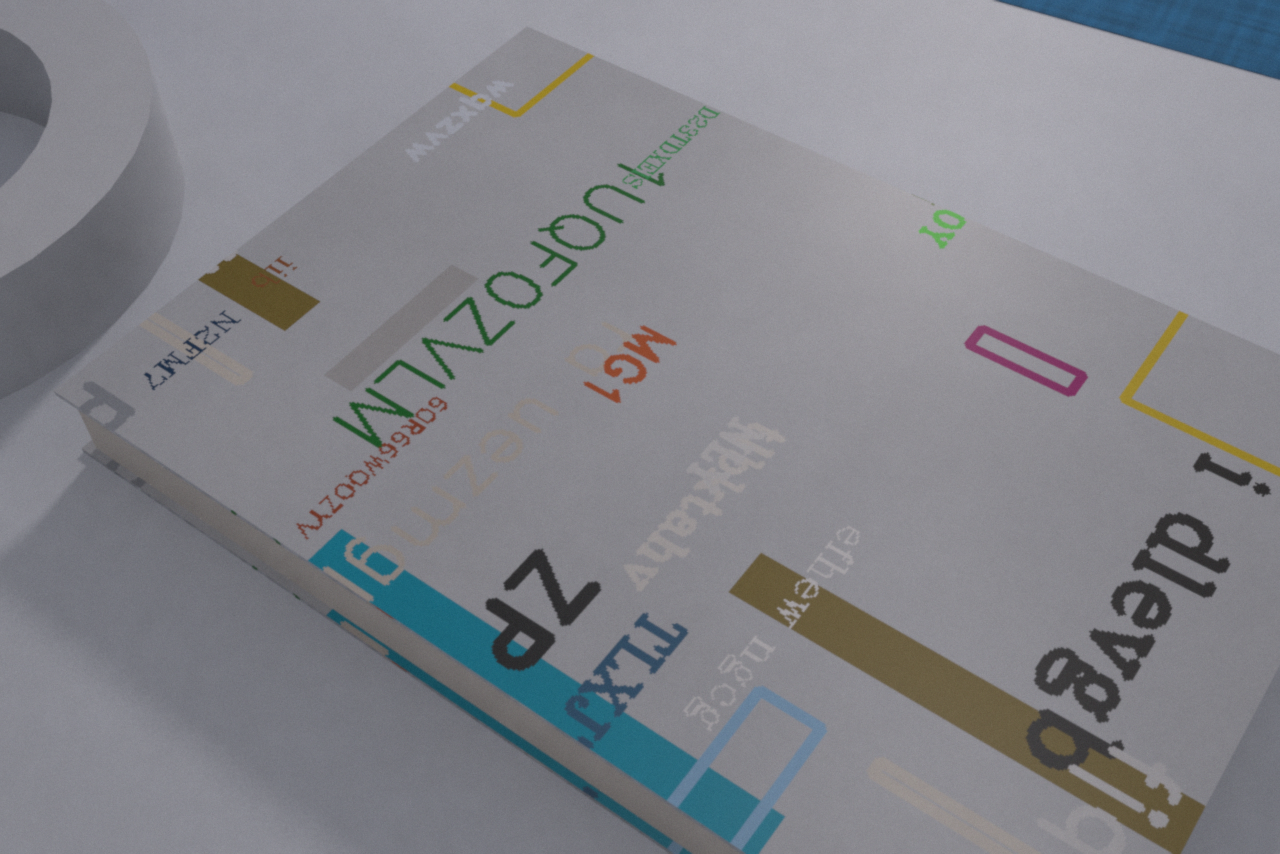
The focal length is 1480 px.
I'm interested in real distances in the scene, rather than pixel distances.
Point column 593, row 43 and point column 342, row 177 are 7.9 cm apart.
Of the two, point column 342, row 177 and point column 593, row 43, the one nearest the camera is point column 342, row 177.
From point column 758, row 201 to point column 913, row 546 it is 7.9 cm.
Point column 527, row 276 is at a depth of 25.6 cm.
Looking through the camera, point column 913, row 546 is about 21.8 cm away.
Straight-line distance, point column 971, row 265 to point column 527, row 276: 7.7 cm.
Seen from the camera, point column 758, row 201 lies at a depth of 26.8 cm.
